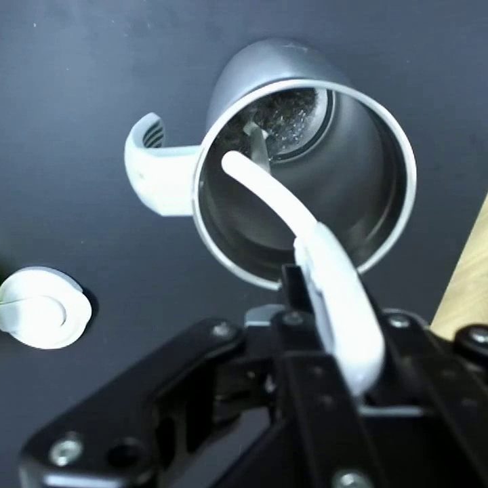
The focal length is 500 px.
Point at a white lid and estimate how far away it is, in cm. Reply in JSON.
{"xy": [42, 310], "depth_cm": 46.7}
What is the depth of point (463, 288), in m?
1.283
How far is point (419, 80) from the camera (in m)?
0.386
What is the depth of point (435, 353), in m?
0.109
